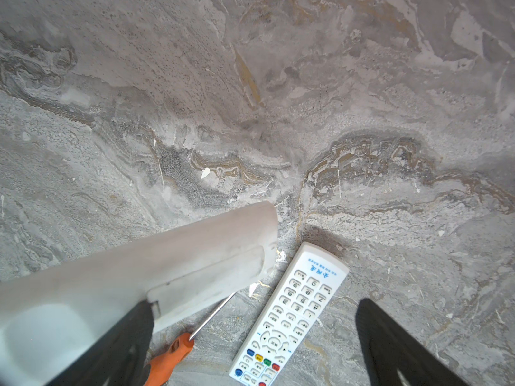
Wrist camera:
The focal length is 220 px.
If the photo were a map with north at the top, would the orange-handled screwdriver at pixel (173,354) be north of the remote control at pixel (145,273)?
no
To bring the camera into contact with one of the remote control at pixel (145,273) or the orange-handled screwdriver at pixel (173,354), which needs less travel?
the remote control
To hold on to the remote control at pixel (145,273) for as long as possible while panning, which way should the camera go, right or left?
left
